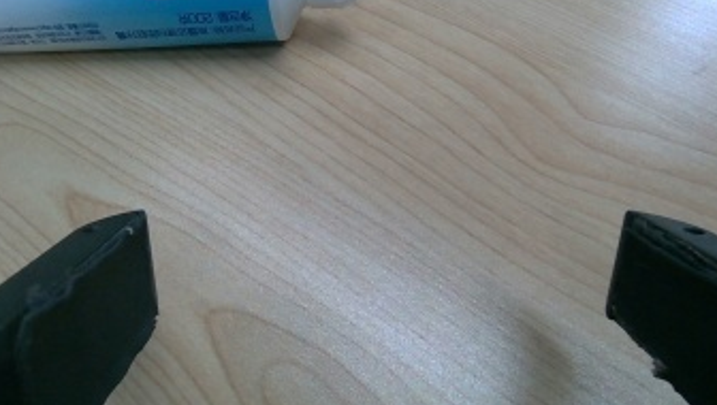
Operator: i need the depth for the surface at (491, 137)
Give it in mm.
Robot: Close to 147 millimeters.
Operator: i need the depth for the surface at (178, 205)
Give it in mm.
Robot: Close to 131 millimeters.
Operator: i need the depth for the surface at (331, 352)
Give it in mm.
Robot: Close to 112 millimeters.
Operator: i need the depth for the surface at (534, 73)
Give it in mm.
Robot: Close to 162 millimeters.
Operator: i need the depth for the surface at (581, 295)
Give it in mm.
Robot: Close to 121 millimeters.
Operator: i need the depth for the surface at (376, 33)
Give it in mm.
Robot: Close to 171 millimeters.
